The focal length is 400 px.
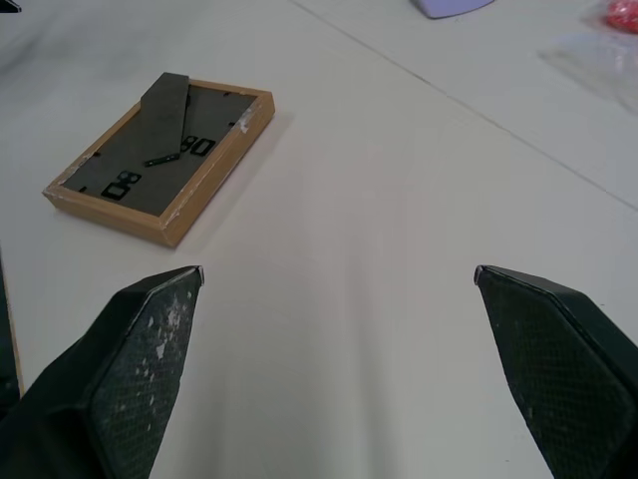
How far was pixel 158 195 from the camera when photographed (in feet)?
0.877

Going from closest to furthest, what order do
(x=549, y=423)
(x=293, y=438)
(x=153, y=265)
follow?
(x=549, y=423)
(x=293, y=438)
(x=153, y=265)

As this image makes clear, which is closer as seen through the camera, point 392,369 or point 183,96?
point 392,369

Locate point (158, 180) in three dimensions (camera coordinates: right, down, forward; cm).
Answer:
(-11.0, -4.1, 27.6)

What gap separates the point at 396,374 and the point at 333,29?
386mm

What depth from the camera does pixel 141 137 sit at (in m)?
0.304

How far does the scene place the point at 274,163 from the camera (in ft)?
1.053

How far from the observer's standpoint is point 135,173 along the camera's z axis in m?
0.282

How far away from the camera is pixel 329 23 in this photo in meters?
0.447

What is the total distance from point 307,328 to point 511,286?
0.154 m

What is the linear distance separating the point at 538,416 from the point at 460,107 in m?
0.319

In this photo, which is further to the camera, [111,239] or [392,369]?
[111,239]

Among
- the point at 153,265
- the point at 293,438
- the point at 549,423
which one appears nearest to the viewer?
the point at 549,423

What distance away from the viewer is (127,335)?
0.210 ft

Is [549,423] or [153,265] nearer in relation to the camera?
[549,423]

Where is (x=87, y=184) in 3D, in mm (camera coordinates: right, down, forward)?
(-164, -40, 282)

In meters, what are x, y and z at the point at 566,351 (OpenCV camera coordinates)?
(0.043, 0.019, 0.067)

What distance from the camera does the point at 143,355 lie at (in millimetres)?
68

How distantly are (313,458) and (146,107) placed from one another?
292 millimetres

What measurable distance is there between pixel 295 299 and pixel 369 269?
0.162 ft

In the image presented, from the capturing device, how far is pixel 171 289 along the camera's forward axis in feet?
0.271

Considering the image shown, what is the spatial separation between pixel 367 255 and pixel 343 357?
69 millimetres

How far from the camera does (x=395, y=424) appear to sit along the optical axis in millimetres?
190
